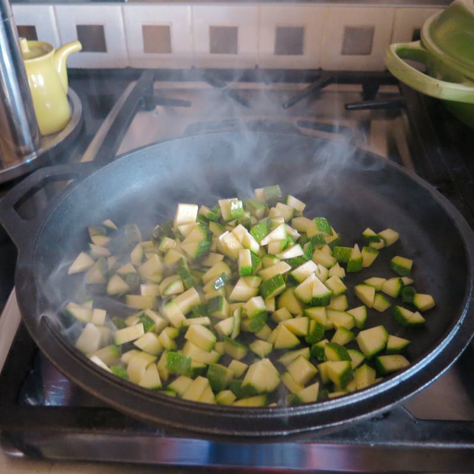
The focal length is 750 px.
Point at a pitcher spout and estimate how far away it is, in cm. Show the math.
Position in the image: (62, 60)
Edges: (64, 89), (69, 42)
Span in pixels = √((69 − 64)² + (89 − 42)²) = 47 px
Actual span ≈ 5.7 cm
Distance from the camera = focal length × actual span ÷ span in pixels = 750 × 5.7 ÷ 47 = 91.0 cm
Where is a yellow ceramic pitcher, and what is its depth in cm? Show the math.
Position in the image: (48, 82)
Edges: (43, 41), (54, 133)
Span in pixels = √((54 − 43)² + (133 − 41)²) = 93 px
Actual span ≈ 11.1 cm
Distance from the camera = focal length × actual span ÷ span in pixels = 750 × 11.1 ÷ 93 = 89.5 cm
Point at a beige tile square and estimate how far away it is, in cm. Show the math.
Position in the image: (356, 21)
Edges: (321, 64), (394, 9)
Span in pixels = √((394 − 321)² + (64 − 9)²) = 91 px
Actual span ≈ 12.3 cm
Distance from the camera = focal length × actual span ÷ span in pixels = 750 × 12.3 ÷ 91 = 101.4 cm
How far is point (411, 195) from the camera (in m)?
0.816
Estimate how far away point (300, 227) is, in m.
0.856
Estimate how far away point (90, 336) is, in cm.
72.7
